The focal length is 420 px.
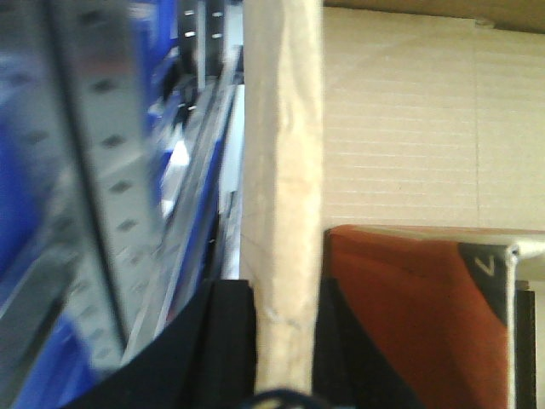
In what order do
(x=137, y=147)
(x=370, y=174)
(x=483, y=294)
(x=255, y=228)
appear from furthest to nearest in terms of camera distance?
(x=137, y=147) → (x=370, y=174) → (x=483, y=294) → (x=255, y=228)

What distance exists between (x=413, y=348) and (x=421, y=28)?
0.21m

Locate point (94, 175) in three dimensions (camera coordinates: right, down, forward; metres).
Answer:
(-0.144, -0.008, 0.367)

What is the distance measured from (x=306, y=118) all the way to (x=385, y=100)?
20.7 centimetres

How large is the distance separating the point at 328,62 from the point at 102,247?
0.930 feet

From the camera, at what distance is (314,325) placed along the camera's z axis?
0.273ft

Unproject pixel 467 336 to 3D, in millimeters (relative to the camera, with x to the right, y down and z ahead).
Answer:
(66, 49, 137)

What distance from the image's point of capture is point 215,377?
7.4 centimetres

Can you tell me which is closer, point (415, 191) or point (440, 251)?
point (440, 251)

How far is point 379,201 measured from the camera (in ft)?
0.88

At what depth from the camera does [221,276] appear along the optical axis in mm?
621

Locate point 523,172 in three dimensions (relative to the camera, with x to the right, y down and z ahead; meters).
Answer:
(0.175, -0.008, 0.287)

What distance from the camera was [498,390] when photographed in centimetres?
12.5

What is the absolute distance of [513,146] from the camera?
287 millimetres

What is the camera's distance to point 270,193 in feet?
0.28

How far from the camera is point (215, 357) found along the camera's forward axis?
0.08 m

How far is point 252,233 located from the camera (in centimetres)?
10.1

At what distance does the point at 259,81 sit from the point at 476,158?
0.23 meters

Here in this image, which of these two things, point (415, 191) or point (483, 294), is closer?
point (483, 294)

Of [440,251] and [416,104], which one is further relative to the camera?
[416,104]

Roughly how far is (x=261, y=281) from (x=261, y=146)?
0.03 metres

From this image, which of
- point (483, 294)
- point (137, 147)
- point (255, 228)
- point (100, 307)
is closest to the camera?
point (255, 228)

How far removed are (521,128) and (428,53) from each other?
8.2 centimetres
